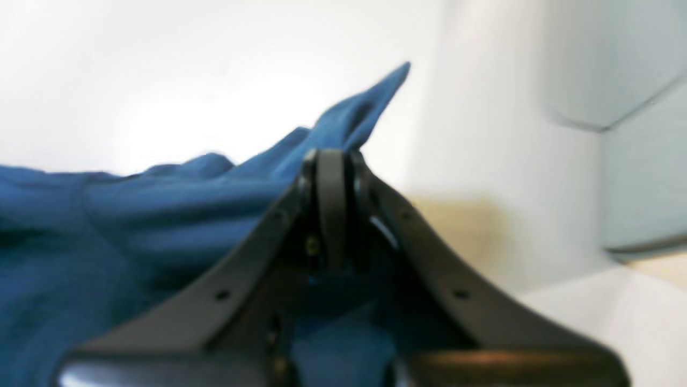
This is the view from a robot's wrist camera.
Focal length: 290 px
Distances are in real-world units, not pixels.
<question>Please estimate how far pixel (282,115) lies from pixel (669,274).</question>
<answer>12.6 in</answer>
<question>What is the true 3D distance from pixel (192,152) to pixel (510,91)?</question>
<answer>10.6 in</answer>
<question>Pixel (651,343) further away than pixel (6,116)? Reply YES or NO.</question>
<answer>NO</answer>
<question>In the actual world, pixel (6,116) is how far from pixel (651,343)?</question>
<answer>20.7 in</answer>
